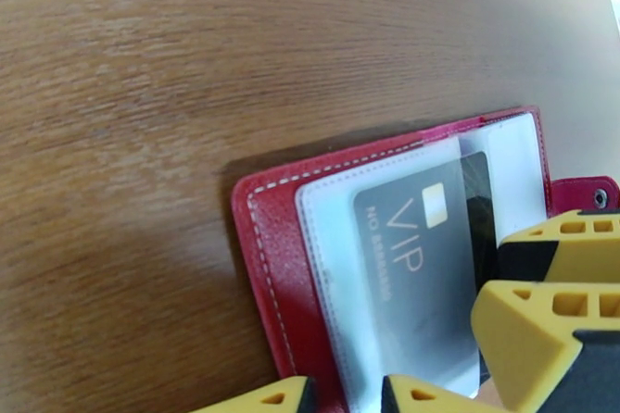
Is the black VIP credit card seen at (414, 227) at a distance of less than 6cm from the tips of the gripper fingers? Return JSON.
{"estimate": true}
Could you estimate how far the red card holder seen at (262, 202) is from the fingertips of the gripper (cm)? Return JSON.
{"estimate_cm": 5.2}
